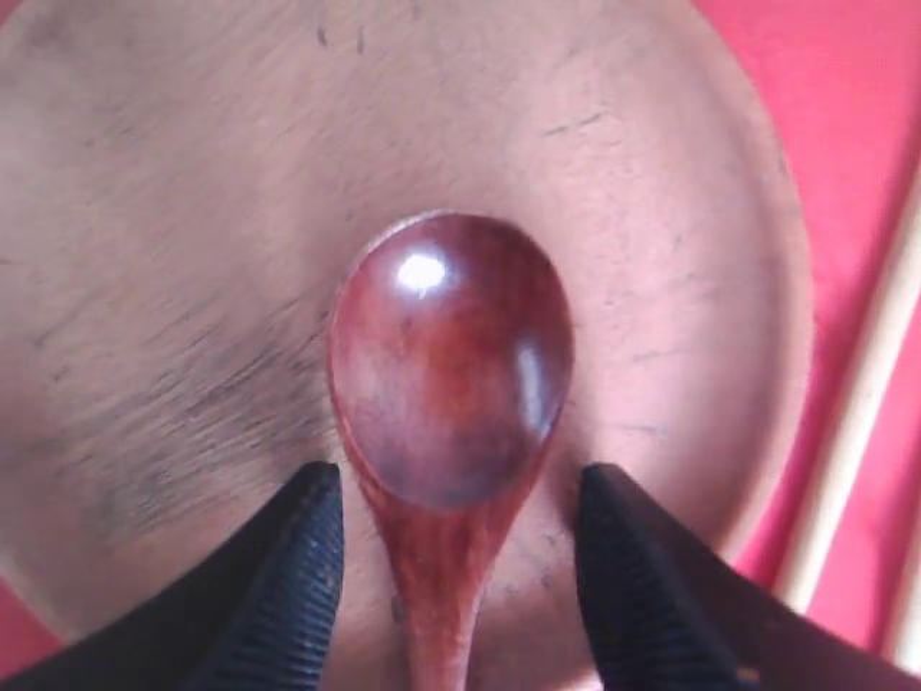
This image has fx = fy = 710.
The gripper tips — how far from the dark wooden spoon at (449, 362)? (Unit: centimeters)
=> 2.8 cm
